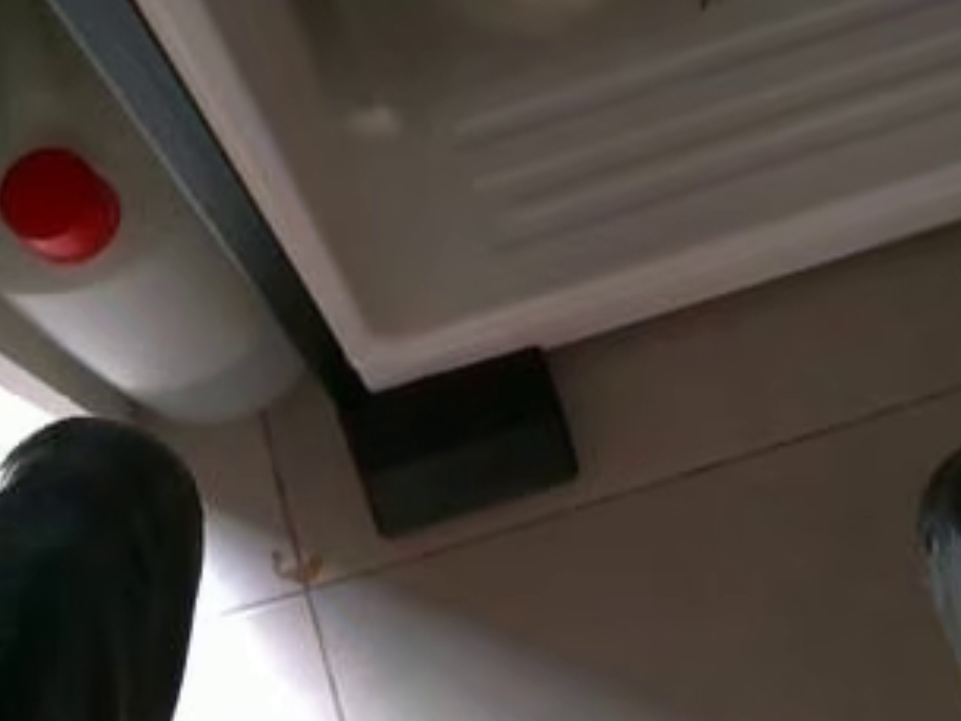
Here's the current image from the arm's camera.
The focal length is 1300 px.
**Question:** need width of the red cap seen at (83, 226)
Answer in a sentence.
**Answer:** Width-wise, the red cap seen at (83, 226) comes in at 0.043 meters.

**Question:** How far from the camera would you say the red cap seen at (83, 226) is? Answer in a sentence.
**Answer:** From where the picture was taken, the red cap seen at (83, 226) is about 0.481 meters away.

